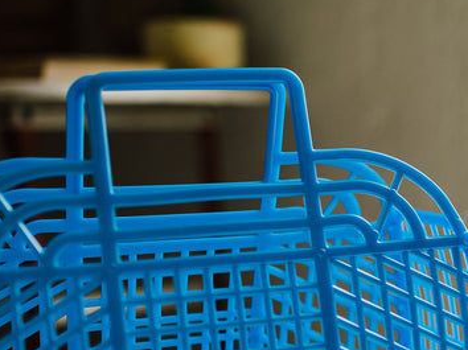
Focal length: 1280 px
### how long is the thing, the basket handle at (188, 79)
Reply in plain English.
I make the basket handle at (188, 79) about 113 mm.

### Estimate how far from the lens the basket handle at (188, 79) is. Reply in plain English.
Maybe 606 mm.

